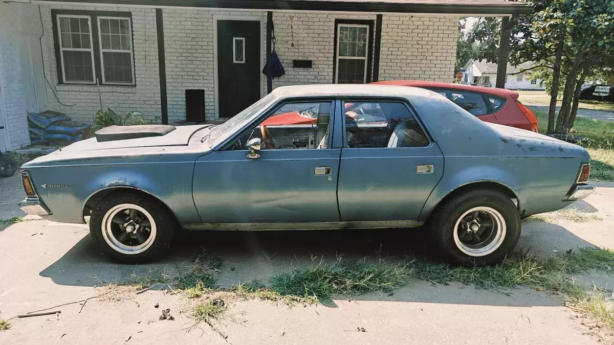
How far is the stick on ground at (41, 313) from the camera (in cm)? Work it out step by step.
Endpoints: (17, 316), (61, 311)
True span ~ 32.9 cm
Span in pixels = sqrt((61 - 17)**2 + (316 - 311)**2) = 44 px
Focal length ~ 430 px
Distance = focal length * true span / span in pixels = 430 * 32.9 / 44 = 321.5 cm
